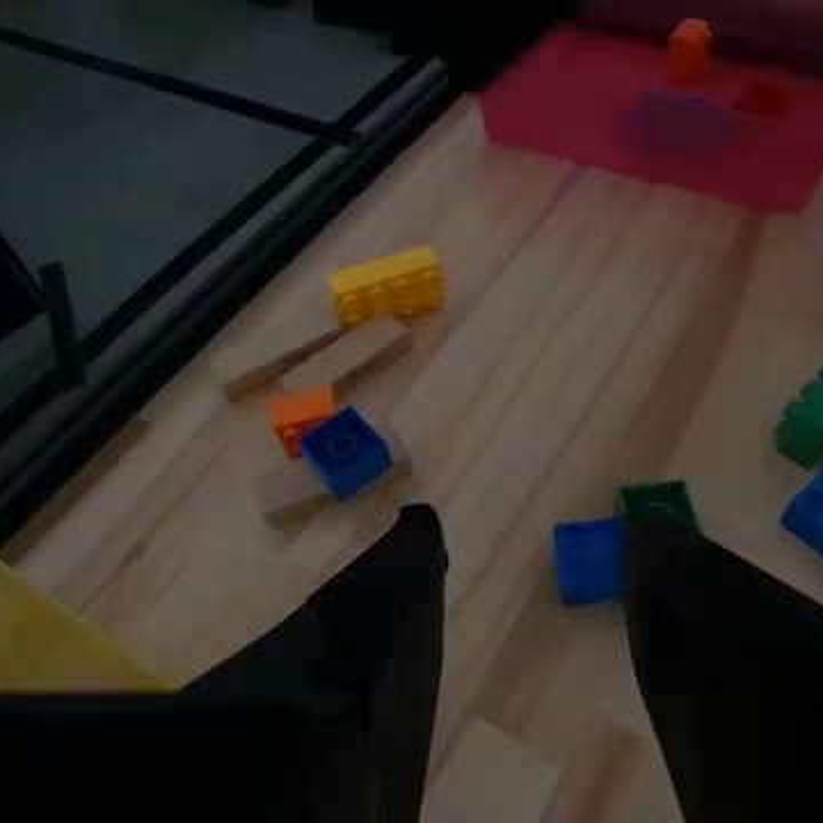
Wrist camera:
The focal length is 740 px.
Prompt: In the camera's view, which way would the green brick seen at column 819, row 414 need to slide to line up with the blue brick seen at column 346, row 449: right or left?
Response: left

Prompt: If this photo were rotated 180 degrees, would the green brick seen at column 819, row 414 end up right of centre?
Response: no

